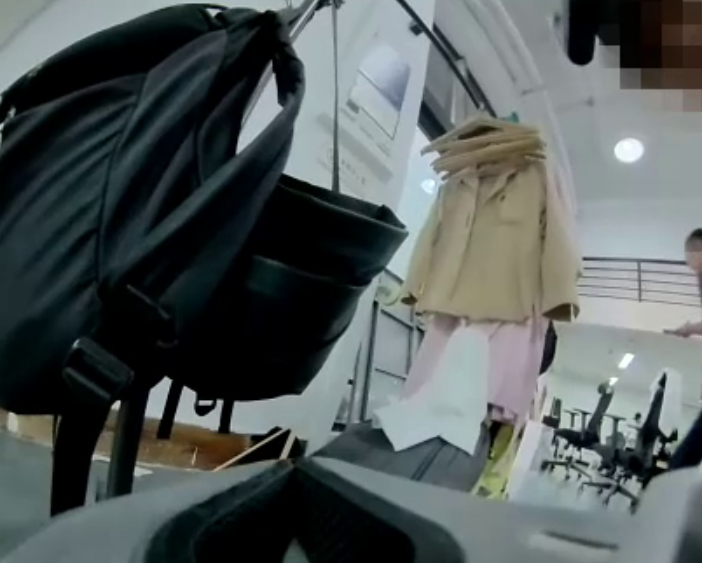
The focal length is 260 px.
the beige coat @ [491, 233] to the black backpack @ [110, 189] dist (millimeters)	974
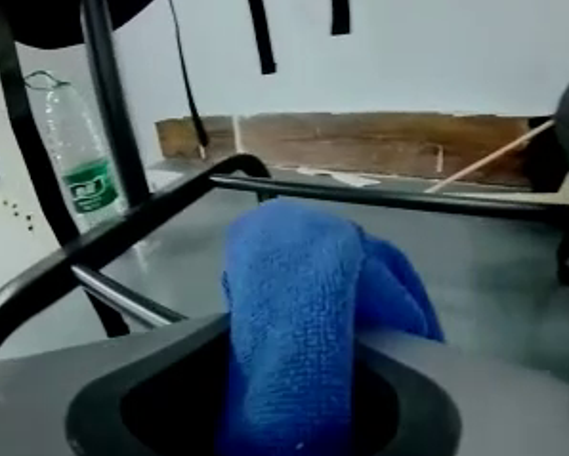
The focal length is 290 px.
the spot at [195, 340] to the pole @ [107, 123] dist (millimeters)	206
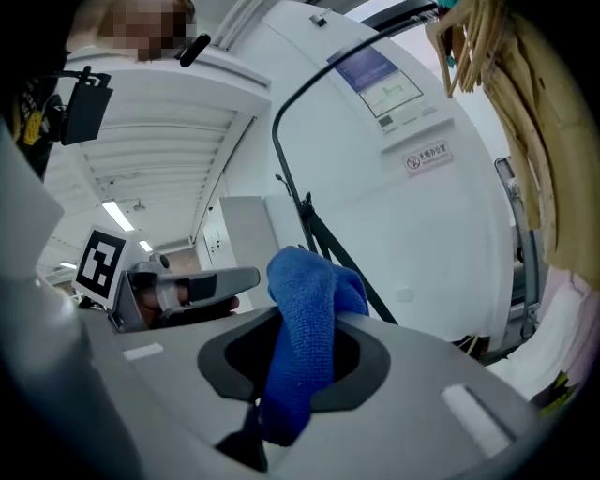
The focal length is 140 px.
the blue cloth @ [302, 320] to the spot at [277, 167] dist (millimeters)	1301
